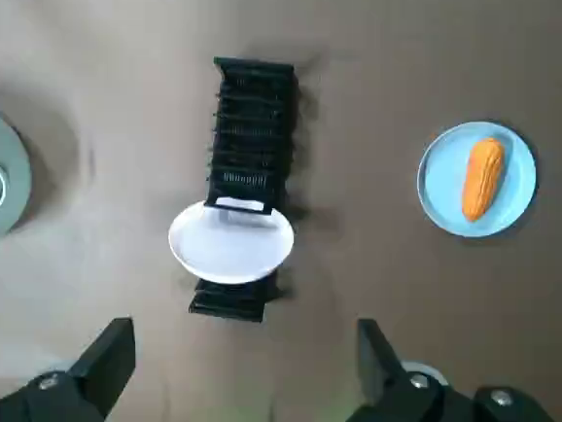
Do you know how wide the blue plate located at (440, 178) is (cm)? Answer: about 18.2 centimetres
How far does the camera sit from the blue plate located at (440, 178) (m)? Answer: about 0.618 metres
